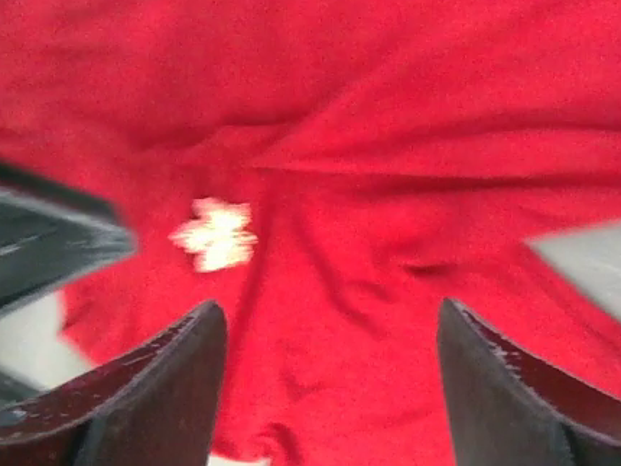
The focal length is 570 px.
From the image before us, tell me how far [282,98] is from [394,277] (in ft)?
0.380

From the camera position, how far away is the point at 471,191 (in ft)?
0.911

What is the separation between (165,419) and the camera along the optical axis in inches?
3.84

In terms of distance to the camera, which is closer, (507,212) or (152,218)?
(507,212)

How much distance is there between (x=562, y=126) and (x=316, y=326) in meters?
0.168

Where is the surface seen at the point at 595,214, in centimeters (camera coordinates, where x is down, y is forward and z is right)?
(-0.9, 25.8, 13.5)

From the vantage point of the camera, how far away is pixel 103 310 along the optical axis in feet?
1.241

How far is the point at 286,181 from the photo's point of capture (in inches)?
12.48

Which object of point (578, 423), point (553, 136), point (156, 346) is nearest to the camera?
point (578, 423)

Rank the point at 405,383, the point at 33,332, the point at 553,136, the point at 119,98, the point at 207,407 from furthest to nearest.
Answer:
the point at 33,332 > the point at 119,98 > the point at 405,383 > the point at 553,136 > the point at 207,407

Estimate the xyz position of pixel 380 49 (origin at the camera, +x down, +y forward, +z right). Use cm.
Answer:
(-9.4, 28.9, 3.6)

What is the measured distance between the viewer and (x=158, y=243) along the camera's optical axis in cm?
35.5

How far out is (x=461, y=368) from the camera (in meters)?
0.119

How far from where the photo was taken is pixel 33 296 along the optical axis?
235 mm

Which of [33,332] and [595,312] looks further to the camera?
[33,332]

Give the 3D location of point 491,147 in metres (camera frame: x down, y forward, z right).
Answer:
(-0.041, 0.268, 0.087)

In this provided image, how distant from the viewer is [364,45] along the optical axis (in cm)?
29.3

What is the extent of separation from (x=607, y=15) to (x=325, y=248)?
0.180 meters

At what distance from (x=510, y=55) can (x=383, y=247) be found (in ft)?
0.377

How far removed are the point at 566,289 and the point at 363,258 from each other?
10.6 centimetres

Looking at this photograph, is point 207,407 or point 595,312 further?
point 595,312

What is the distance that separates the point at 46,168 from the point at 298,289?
0.189 meters

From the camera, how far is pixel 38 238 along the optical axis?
234 millimetres
